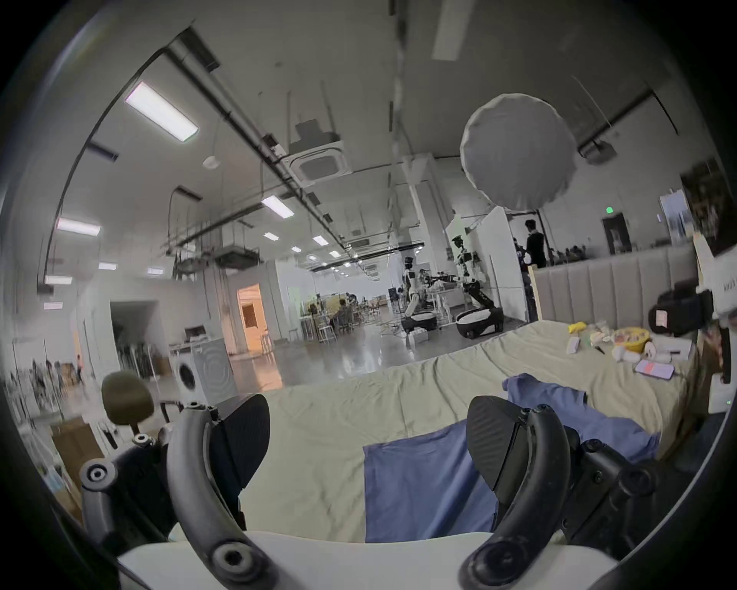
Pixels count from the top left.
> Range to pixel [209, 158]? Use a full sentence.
The distance between the lens and pixel [209, 158] is 2130mm.
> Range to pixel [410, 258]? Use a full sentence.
The distance between the lens and pixel [410, 258] is 4476mm.
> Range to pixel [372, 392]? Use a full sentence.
The distance between the lens and pixel [372, 392] is 946mm.
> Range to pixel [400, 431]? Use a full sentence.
The distance between the lens and pixel [400, 431] is 590mm.
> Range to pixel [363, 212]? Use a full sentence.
The distance between the lens and pixel [363, 212] is 8526mm.
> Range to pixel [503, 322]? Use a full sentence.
The distance between the lens and pixel [503, 322] is 2796mm.
